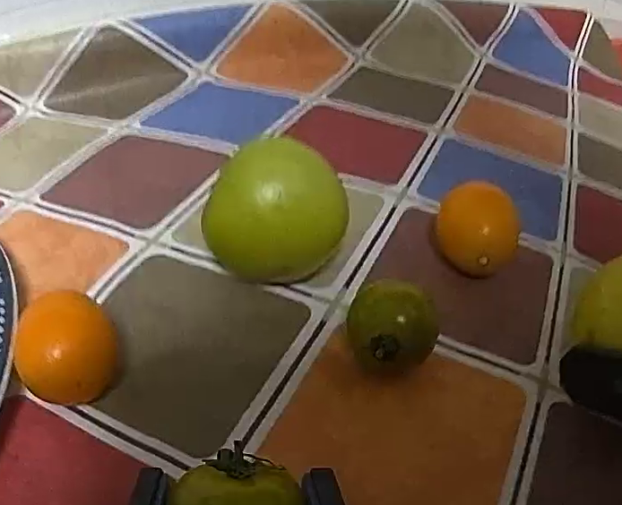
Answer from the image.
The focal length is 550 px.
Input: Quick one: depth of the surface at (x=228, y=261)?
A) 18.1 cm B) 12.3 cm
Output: A
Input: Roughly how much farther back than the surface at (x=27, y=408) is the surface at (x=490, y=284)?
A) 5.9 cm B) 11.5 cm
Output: A
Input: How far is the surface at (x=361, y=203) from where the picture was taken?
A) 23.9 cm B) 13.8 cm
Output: A
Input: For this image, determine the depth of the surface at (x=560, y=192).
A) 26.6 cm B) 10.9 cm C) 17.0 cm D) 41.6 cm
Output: A
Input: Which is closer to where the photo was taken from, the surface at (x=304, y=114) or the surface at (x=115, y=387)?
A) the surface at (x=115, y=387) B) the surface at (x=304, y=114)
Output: A
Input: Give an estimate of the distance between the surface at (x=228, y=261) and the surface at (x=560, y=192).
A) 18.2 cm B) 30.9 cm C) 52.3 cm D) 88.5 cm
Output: A
